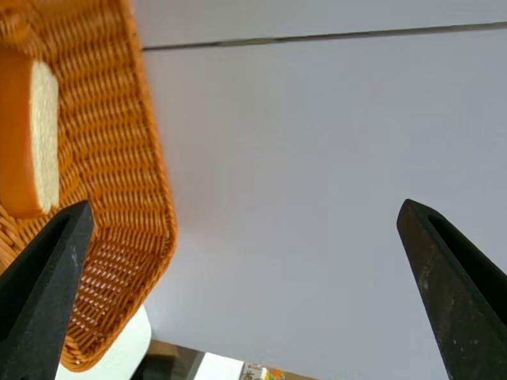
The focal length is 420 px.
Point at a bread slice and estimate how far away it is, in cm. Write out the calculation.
Location: (26, 85)
Edges: (25, 55), (27, 217)
Apparent size = sqrt((27 - 25)**2 + (217 - 55)**2) = 162 px
True size ~ 9.4 cm
Distance from the camera = focal length * true size / apparent size = 420 * 9.4 / 162 = 24.4 cm
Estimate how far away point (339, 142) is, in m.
0.335
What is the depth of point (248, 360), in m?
0.556
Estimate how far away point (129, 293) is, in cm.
39.8
